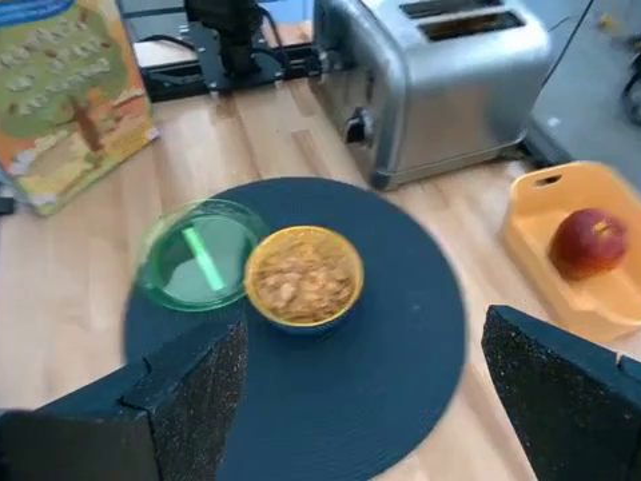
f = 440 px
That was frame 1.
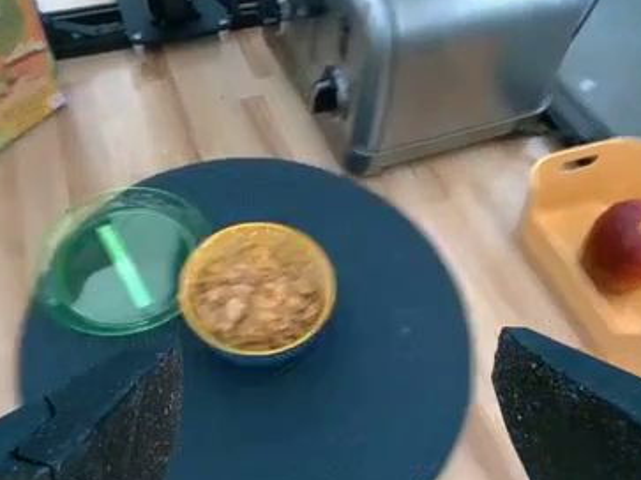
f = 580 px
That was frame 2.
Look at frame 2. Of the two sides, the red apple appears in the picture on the right.
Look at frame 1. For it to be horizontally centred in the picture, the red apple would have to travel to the left.
